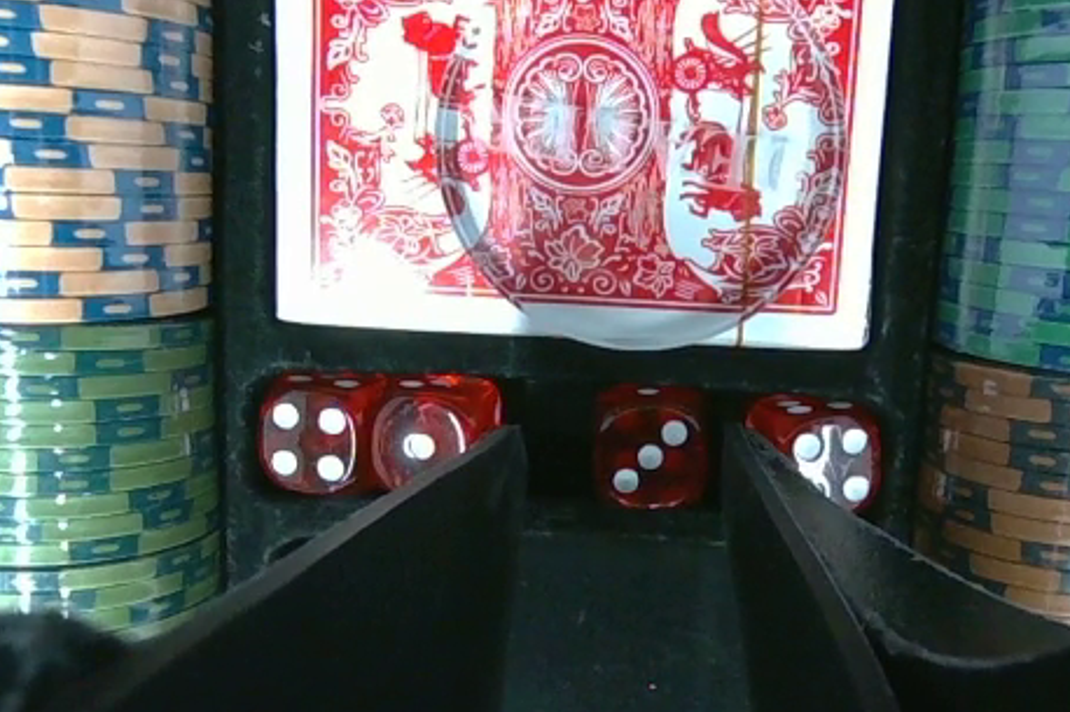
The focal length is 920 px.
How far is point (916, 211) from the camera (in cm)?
13.8
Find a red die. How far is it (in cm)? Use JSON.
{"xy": [650, 433], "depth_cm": 14.5}
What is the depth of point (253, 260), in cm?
13.8
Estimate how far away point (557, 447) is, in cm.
15.1
